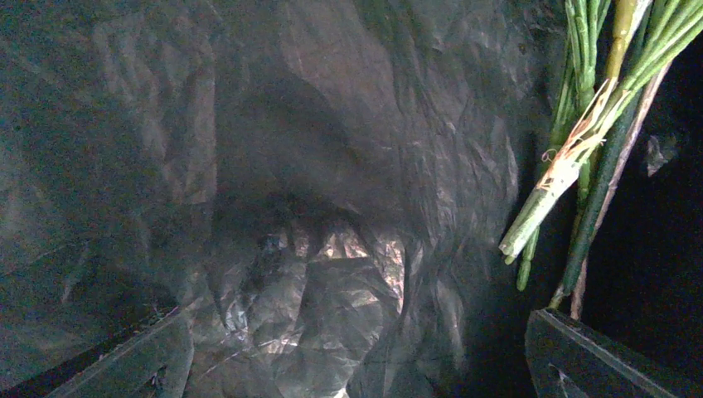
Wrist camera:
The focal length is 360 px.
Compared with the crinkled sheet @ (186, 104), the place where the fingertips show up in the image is lower.
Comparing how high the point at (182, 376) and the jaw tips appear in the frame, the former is lower.
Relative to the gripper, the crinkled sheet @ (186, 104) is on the left.
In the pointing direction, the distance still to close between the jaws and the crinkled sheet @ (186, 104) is 2.4 cm.
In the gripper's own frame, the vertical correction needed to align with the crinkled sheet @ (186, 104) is 5.4 cm up.
